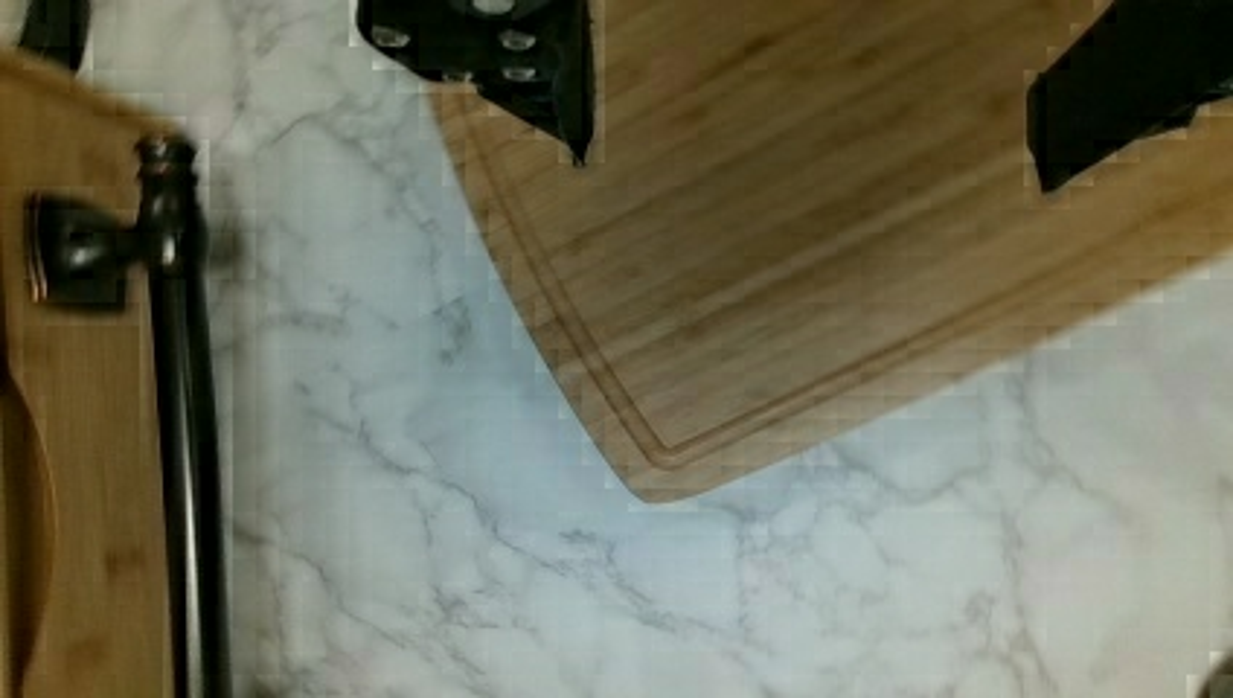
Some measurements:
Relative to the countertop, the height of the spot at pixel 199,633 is 9 centimetres.
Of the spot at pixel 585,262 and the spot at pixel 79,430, the spot at pixel 585,262 is lower.
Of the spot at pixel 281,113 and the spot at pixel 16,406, the spot at pixel 281,113 is lower.
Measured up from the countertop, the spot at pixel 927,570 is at 0 centimetres.
